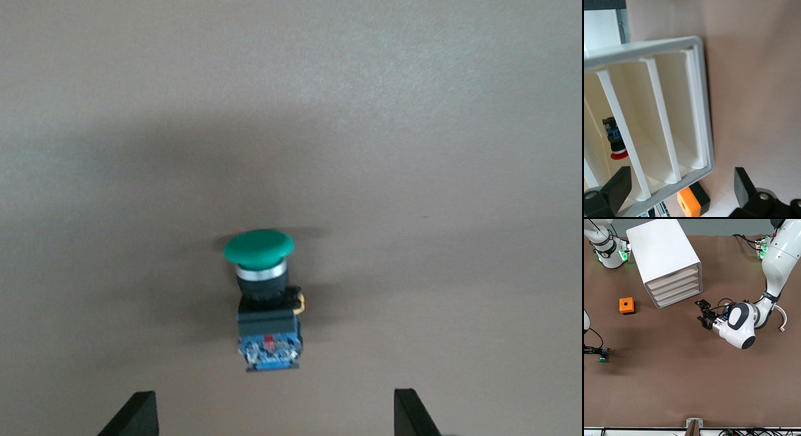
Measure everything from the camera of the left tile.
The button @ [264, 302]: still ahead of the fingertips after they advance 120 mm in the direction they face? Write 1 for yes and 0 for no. 0
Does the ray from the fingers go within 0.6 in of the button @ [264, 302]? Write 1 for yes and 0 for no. 0
